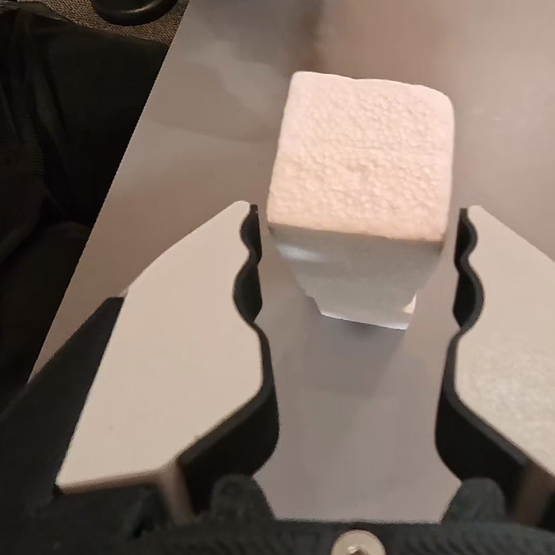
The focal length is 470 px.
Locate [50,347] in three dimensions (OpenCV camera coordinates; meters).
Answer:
(-0.117, 0.036, 0.289)

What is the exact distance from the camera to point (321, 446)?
0.248 meters

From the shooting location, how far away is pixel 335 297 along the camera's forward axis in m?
0.192

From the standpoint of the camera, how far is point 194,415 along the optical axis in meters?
0.075

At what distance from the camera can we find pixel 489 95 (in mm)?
280

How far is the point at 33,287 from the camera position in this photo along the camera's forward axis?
1.254ft

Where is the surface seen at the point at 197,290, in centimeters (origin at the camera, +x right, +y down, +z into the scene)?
(-1.4, 0.2, 9.9)

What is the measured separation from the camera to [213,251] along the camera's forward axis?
0.110m

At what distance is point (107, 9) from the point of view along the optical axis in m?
1.260

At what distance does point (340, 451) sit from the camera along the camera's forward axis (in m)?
0.245

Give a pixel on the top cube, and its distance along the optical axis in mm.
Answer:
(361, 159), 123 mm
